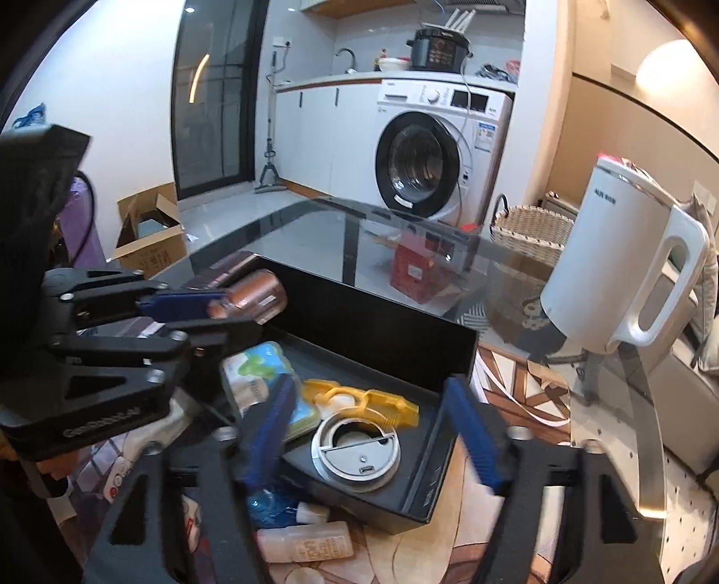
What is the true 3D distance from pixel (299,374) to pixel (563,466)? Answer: About 190 mm.
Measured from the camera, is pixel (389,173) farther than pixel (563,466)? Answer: Yes.
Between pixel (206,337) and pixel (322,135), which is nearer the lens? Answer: Pixel (206,337).
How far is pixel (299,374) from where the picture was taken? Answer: About 208 mm.
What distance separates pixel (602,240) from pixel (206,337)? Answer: About 368 mm.
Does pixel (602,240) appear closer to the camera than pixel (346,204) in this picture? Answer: Yes.
